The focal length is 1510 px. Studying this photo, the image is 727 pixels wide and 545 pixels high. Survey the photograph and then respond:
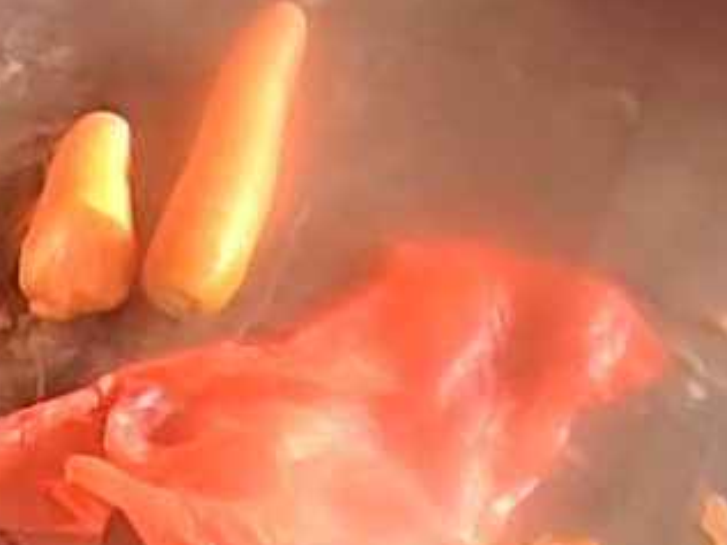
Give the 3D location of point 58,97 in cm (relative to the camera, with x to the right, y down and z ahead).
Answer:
(-15.1, -8.6, 73.7)

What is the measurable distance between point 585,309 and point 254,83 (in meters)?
0.183

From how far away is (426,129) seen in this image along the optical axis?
2.400 ft

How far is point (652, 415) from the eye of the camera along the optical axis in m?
0.612

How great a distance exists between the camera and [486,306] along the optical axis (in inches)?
25.35

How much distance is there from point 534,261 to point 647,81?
0.146 m

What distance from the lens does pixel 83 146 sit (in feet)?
2.181

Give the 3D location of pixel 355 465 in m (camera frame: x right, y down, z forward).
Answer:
(-0.003, 0.069, 0.555)

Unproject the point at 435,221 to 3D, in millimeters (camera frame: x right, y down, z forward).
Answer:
(32, -23, 689)

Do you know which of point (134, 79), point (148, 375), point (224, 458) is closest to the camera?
point (224, 458)

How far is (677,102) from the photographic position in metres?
0.751

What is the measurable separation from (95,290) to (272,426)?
0.113 m

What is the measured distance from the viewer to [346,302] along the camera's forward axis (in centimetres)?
65.4

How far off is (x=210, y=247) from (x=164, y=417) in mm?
76

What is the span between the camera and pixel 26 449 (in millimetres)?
579

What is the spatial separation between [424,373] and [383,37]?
0.231m

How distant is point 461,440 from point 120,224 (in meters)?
0.168

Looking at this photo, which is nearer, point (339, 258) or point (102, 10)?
point (339, 258)

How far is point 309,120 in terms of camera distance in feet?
2.421

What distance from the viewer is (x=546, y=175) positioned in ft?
2.305

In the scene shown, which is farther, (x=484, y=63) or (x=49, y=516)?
(x=484, y=63)

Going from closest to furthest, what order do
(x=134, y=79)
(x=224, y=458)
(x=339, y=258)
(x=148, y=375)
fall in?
(x=224, y=458) < (x=148, y=375) < (x=339, y=258) < (x=134, y=79)
